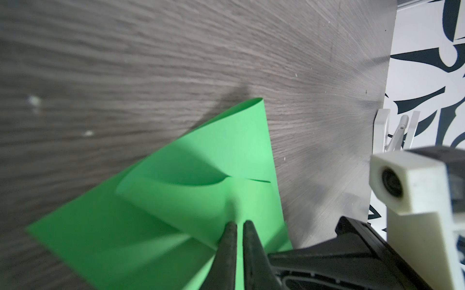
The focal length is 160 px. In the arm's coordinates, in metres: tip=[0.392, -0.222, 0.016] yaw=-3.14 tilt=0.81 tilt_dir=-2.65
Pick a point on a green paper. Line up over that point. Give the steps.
Green paper: at (136, 235)
Going straight down, the gripper lands at: (230, 228)
Error right in the image ≈ -0.048 m
Error up in the image ≈ 0.021 m (as if seen from straight overhead; perspective puts the point's pixel below the landing spot)
Image right, in the arm's axes = (cos(yaw), sin(yaw)) = (cos(-3.14), sin(-3.14)) = (-1.000, -0.002)
Image up, in the arm's axes = (-sin(yaw), cos(yaw)) = (0.002, -1.000)
Move = error right * image right + error up * image up = -0.048 * (-1.000, -0.002) + 0.021 * (0.002, -1.000) = (0.048, -0.021) m
New position = tip + move = (0.392, -0.222) + (0.048, -0.021) = (0.440, -0.243) m
Distance to move = sqrt(0.048^2 + (-0.021)^2) = 0.052 m
Lined up to begin with (within 0.02 m)? 0.052 >= 0.02, so no
